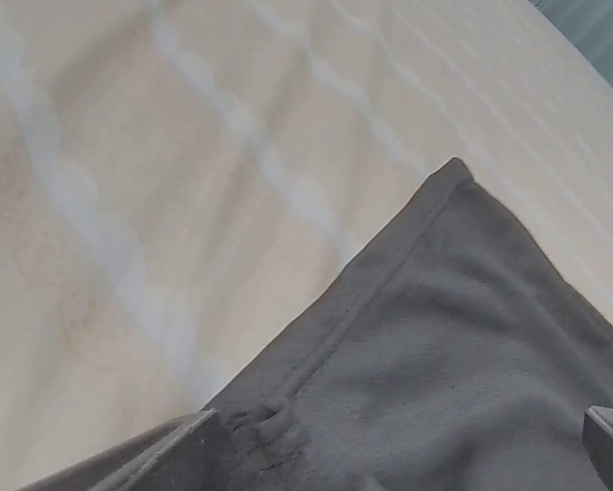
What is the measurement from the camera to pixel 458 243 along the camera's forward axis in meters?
0.181

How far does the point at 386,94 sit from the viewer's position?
0.781 feet

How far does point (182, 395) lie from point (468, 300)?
4.84 inches

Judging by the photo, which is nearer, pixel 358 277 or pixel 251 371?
pixel 251 371

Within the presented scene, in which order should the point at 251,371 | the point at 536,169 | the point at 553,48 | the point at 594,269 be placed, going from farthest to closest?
the point at 553,48, the point at 536,169, the point at 594,269, the point at 251,371

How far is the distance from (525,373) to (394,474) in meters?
0.085

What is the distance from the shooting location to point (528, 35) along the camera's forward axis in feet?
1.891

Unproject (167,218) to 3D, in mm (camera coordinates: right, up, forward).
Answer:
(-48, 9, 138)

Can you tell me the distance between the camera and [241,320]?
0.131 m

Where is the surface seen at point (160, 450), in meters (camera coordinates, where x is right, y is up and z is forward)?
(-0.033, -0.043, 0.080)

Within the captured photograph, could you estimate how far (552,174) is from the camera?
0.297m

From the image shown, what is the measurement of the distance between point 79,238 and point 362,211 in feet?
0.368

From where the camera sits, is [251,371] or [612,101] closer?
[251,371]

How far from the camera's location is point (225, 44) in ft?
0.647

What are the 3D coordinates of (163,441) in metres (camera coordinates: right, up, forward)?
(-0.033, -0.043, 0.084)

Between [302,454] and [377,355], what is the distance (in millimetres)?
44

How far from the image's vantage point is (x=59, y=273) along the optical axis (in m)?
0.114

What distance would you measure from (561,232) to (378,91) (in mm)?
168

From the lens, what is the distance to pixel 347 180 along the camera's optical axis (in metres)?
0.183

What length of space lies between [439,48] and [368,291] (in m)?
0.282

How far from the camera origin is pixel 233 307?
0.433 feet

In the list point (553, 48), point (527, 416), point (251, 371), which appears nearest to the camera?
point (251, 371)

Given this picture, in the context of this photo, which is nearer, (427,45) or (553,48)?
(427,45)
